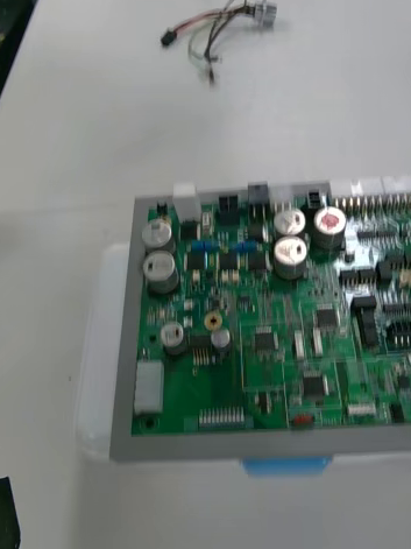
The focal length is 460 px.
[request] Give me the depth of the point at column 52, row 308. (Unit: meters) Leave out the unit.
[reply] 0.435
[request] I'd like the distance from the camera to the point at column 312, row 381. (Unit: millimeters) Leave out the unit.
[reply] 221
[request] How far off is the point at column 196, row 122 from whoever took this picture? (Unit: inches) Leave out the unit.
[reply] 21.7
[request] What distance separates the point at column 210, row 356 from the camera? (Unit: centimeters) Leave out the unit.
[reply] 23.5
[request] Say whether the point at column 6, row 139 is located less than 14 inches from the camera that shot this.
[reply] no
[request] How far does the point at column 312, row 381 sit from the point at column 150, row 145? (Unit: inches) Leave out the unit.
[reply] 15.5
